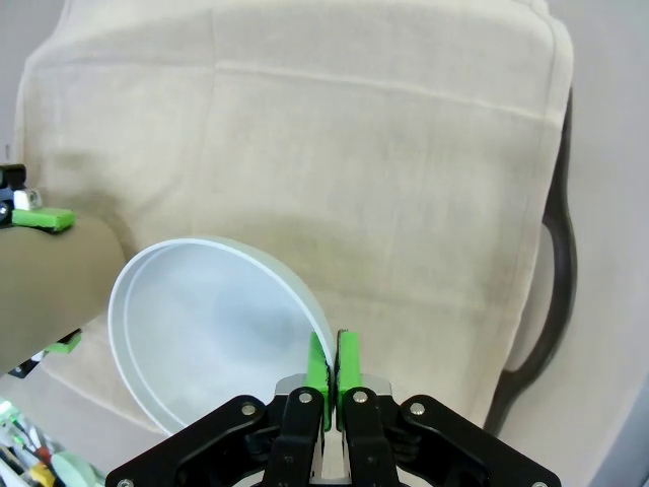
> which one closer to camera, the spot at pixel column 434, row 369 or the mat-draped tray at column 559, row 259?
the mat-draped tray at column 559, row 259
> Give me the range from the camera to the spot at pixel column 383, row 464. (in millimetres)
about 74 millimetres
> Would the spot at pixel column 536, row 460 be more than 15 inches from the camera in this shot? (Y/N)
N
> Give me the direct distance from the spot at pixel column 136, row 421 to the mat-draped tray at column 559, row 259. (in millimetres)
about 310 millimetres
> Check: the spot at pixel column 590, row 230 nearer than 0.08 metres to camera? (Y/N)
N
